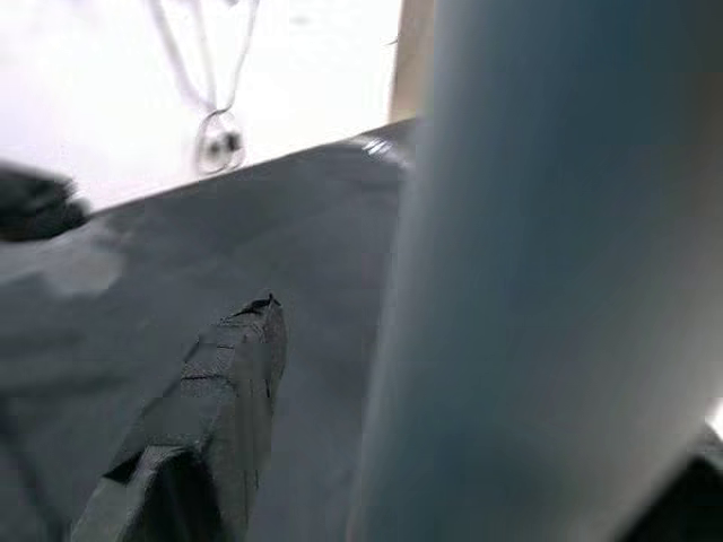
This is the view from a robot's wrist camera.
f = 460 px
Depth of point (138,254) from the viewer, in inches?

15.8 inches.

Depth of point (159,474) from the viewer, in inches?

2.3 inches.

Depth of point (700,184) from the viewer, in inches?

1.6 inches.

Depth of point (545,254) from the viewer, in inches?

1.9 inches.

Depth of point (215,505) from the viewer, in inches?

2.5 inches.

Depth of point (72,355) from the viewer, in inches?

11.7 inches.

